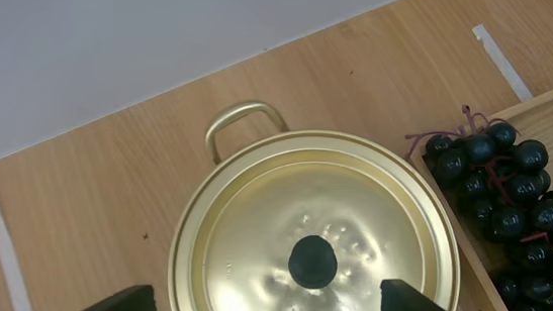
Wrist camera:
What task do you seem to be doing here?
Handling the lid of a pot
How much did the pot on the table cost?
The photo doesn't show a price, so I can't tell what the pot cost.
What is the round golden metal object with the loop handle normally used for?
Cooking food
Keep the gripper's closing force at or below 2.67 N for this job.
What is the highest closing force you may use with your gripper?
2.67 N
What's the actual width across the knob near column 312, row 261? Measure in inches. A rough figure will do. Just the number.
1
